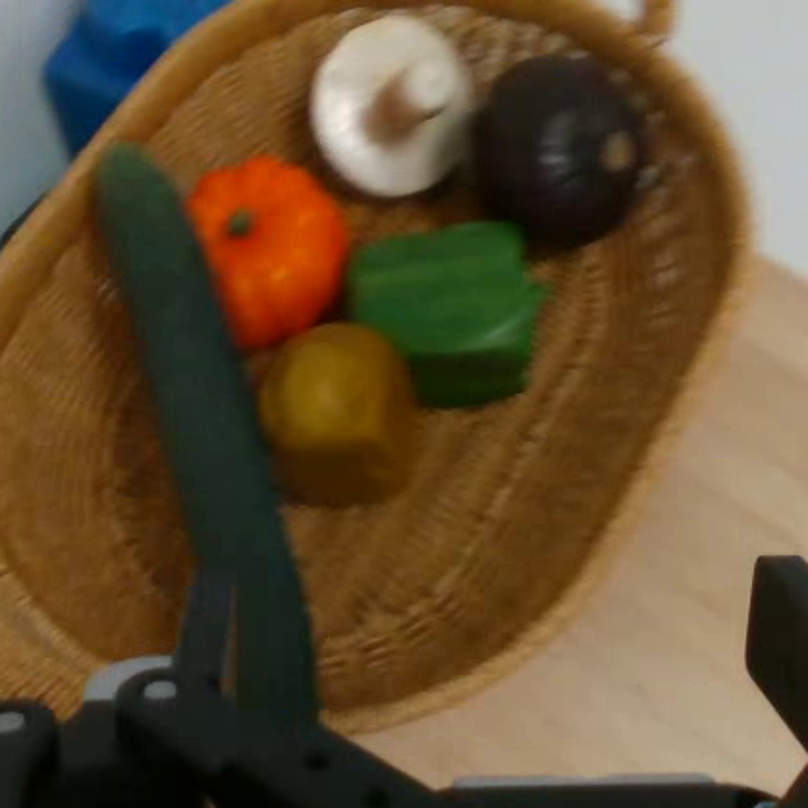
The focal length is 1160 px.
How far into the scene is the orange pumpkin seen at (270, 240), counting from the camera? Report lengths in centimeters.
48.3 cm

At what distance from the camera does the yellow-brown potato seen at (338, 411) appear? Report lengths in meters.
0.416 m

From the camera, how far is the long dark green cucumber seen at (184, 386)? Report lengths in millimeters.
422 mm

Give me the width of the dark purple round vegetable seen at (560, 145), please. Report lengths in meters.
0.070 m

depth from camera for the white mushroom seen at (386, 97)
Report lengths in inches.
20.0 in

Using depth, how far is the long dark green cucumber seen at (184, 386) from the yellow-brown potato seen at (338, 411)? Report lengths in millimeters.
57 mm

